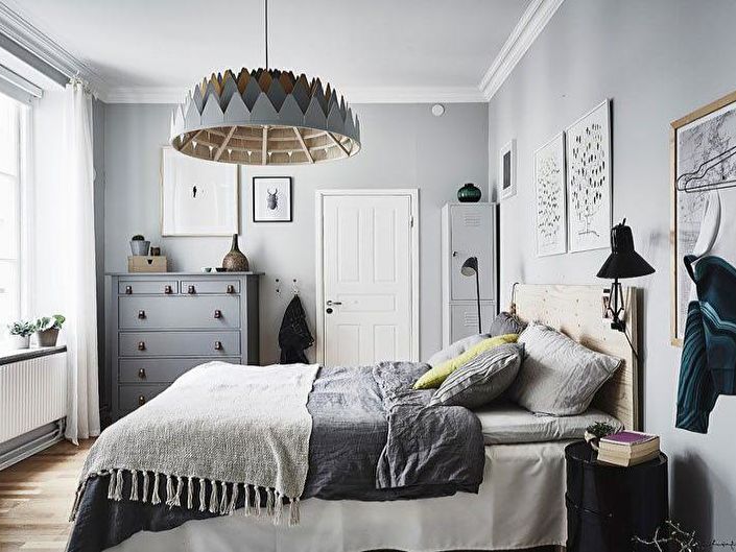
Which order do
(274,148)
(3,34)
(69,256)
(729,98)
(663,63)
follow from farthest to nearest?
1. (69,256)
2. (3,34)
3. (274,148)
4. (663,63)
5. (729,98)

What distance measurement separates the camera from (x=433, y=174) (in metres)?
5.73

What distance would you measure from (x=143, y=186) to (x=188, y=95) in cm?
327

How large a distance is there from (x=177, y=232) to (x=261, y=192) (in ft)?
2.56

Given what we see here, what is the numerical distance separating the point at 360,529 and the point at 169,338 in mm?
3014

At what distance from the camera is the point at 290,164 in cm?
321

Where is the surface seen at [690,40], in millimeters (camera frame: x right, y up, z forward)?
(1118, 818, 2316)

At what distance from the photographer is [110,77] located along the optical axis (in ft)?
17.3

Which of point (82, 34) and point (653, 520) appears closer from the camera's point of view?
point (653, 520)

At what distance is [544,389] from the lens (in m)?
2.84

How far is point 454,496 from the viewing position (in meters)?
2.62

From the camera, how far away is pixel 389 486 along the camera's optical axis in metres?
2.56

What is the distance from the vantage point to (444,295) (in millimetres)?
5609

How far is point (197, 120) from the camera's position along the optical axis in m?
2.46

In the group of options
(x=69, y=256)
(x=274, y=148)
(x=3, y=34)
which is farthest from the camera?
(x=69, y=256)

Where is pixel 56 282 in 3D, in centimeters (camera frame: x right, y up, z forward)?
(-229, -5, 489)

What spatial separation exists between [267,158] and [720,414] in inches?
83.5

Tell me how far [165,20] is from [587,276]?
292 cm

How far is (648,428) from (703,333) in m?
1.16

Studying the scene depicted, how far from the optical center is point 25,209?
16.0 ft

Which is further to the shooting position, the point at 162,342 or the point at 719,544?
the point at 162,342

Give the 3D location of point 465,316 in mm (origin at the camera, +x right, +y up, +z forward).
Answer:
(772, -324, 5304)

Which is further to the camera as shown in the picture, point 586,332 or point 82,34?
point 82,34
